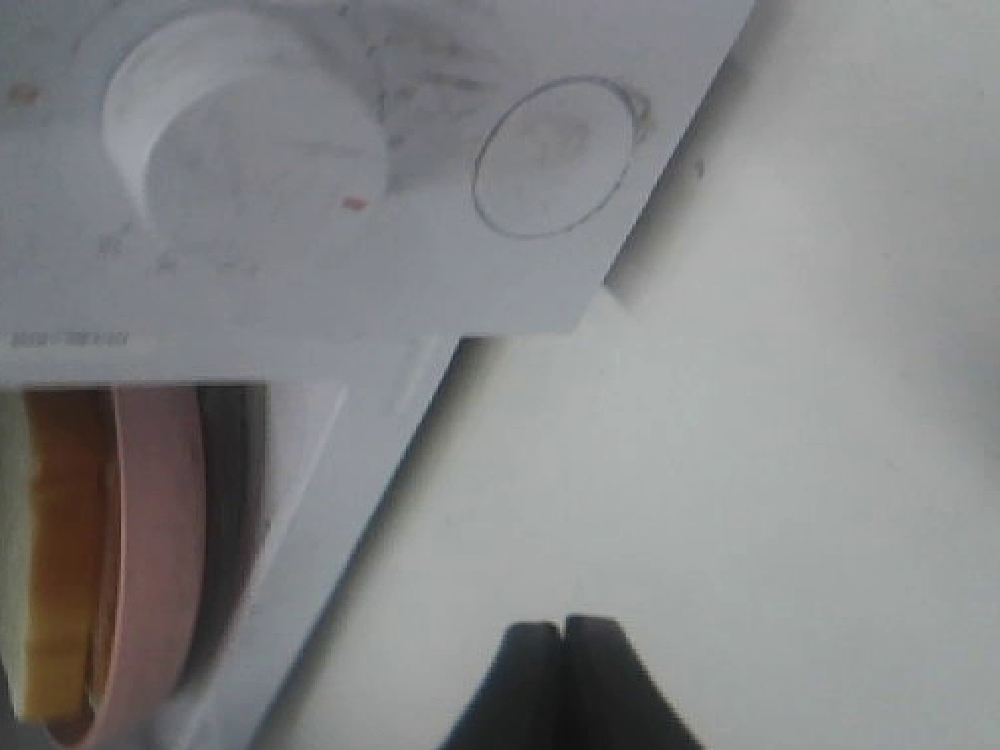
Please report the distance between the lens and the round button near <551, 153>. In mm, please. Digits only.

188

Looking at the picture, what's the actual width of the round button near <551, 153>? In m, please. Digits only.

0.035

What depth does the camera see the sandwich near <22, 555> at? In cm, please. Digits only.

32.0

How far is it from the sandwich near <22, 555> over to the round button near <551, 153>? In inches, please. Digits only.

9.2

